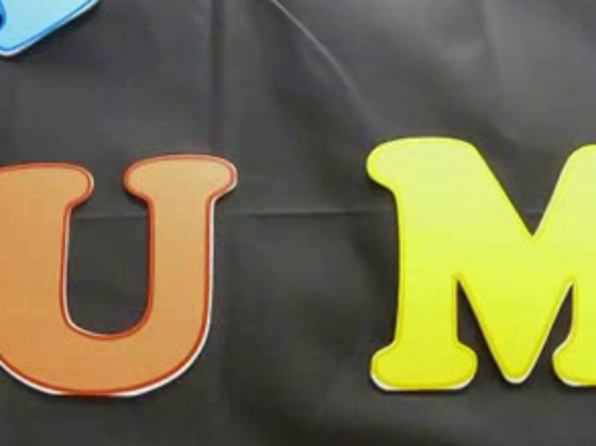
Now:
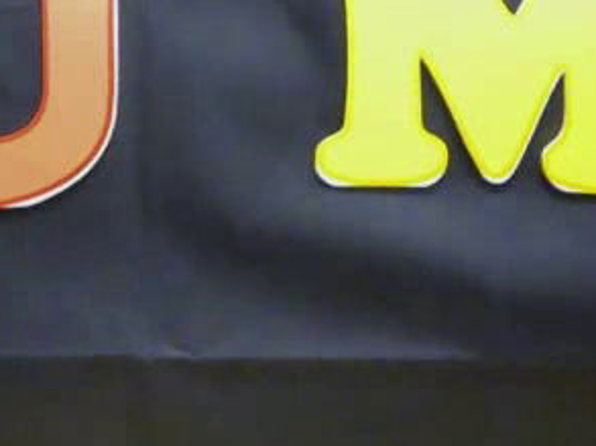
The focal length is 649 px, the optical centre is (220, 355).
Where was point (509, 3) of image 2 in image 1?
[529, 224]
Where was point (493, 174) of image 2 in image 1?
[513, 375]
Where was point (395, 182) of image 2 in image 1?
[435, 385]
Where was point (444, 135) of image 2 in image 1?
[474, 345]
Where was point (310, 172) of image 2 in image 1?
[366, 378]
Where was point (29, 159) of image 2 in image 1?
[134, 356]
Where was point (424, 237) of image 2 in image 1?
[458, 428]
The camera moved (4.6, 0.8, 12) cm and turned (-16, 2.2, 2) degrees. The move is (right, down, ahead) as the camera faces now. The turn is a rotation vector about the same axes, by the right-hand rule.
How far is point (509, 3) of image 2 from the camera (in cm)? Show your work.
Match in image 1: (529, 224)
Lens distortion: too large to triangulate
Depth by eye ≈ 42.5 cm
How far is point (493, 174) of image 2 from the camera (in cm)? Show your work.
Match in image 1: (513, 375)
Lens distortion: too large to triangulate
Depth by eye ≈ 47.3 cm
